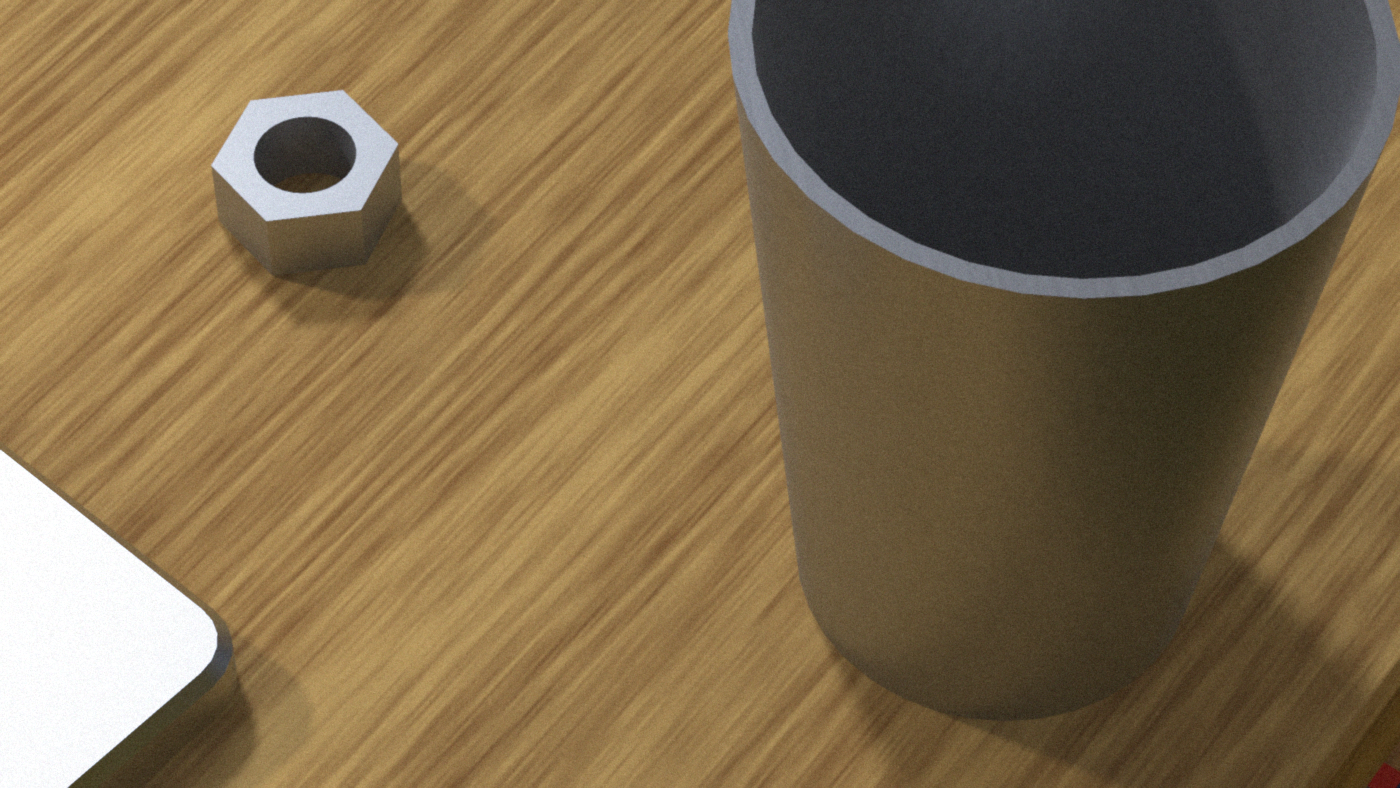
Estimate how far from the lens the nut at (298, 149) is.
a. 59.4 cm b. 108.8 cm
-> a. 59.4 cm
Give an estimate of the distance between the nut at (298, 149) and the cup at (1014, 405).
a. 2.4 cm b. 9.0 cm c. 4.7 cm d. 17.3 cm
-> d. 17.3 cm
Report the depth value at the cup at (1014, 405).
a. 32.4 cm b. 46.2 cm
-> b. 46.2 cm
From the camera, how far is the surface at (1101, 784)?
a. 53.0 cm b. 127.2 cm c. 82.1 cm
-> a. 53.0 cm
